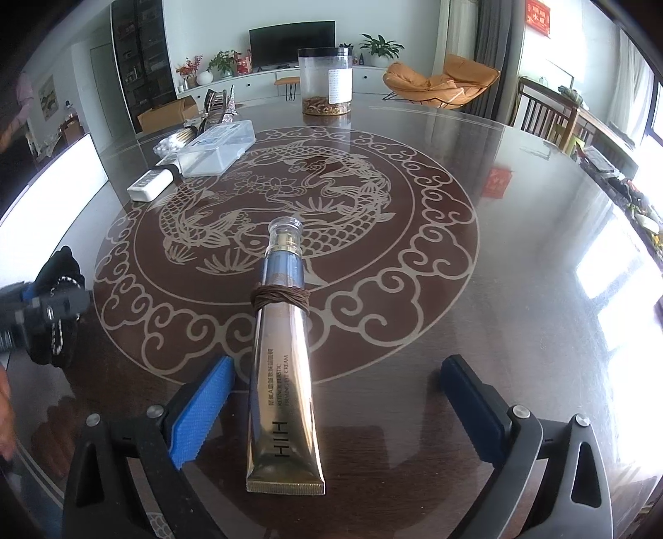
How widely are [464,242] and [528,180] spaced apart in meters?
0.216

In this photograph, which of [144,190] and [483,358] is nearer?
[483,358]

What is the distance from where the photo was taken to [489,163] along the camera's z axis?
0.266 m

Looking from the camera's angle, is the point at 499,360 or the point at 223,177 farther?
the point at 223,177

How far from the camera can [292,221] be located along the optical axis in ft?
0.512

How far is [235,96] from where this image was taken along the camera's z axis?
6.876 feet

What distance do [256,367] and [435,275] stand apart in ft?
0.389

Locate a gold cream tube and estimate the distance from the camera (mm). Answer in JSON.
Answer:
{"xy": [281, 373], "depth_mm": 95}

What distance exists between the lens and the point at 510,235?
181 mm

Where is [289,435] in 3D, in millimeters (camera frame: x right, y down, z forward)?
(-16, 54, 80)

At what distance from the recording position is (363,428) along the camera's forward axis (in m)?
0.103

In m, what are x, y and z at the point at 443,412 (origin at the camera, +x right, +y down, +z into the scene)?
(0.052, 0.061, 0.105)

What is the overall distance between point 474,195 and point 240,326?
0.233 metres

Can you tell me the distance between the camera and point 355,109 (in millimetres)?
380

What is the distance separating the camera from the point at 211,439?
9.7cm

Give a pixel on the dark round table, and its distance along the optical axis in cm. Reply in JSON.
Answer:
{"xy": [497, 248], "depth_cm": 17.1}

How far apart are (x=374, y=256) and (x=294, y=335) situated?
0.082 m

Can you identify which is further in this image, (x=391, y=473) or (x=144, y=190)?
(x=144, y=190)

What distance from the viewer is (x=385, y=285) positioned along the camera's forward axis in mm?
150
